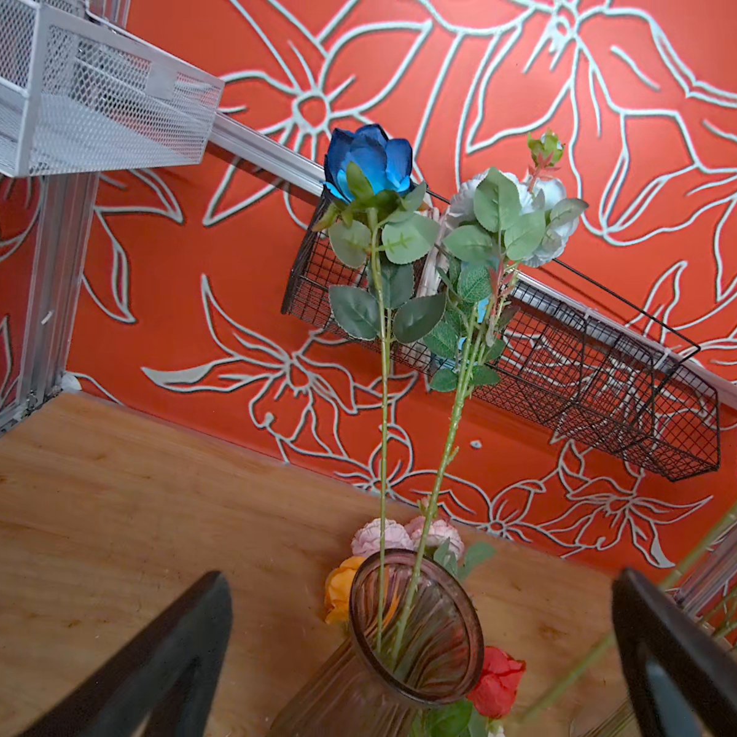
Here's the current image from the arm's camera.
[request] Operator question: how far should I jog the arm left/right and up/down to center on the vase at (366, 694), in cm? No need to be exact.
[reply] Translate 3 centimeters left and 21 centimeters down.
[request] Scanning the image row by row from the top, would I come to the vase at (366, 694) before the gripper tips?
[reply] No.
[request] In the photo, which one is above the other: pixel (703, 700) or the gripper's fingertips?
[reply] The gripper's fingertips appear above pixel (703, 700) in the photo.
